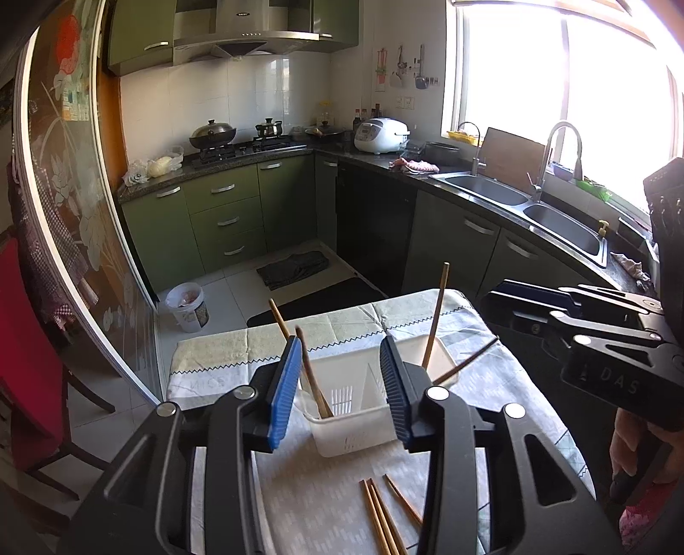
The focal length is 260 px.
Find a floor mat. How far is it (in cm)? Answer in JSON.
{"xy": [295, 265], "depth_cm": 181.9}
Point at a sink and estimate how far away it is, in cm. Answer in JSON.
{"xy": [556, 218], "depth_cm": 83.3}
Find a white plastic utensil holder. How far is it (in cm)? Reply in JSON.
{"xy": [364, 410], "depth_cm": 18.9}
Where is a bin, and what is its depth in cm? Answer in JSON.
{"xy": [188, 308], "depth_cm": 124.3}
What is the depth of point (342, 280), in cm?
171.0
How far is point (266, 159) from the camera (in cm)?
144.4
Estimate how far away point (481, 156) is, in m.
1.139
